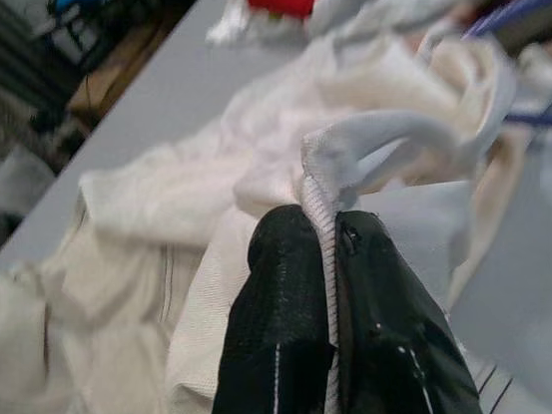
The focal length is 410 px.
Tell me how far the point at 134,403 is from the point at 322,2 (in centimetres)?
36.3

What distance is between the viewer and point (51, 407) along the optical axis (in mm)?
267

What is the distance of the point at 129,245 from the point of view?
34.6cm

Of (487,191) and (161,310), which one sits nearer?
(487,191)

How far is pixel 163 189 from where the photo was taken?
1.096 ft

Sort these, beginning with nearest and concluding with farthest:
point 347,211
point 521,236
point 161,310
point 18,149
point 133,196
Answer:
point 347,211
point 521,236
point 161,310
point 133,196
point 18,149

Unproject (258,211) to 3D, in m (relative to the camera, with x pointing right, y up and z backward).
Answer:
(-0.005, -0.001, -0.111)

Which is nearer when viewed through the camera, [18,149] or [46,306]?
[46,306]

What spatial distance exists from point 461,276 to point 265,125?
21.6 centimetres

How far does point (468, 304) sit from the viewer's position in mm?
189

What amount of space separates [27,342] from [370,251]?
0.985 feet

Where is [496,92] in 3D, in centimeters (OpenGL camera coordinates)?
(10.2, 5.3, -18.3)

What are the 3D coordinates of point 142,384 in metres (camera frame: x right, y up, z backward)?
(-0.077, -0.103, -0.239)

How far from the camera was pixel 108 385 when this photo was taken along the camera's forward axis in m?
0.255

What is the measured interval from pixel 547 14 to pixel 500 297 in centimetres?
16.6

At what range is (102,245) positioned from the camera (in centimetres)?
39.0

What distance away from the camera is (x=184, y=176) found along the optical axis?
13.21 inches

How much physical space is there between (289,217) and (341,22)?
360 mm

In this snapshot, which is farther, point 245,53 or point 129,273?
point 245,53

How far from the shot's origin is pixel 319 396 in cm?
6.3

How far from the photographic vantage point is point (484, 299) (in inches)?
7.38

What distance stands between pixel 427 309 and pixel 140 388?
0.221 m

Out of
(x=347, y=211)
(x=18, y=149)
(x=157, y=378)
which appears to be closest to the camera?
(x=347, y=211)
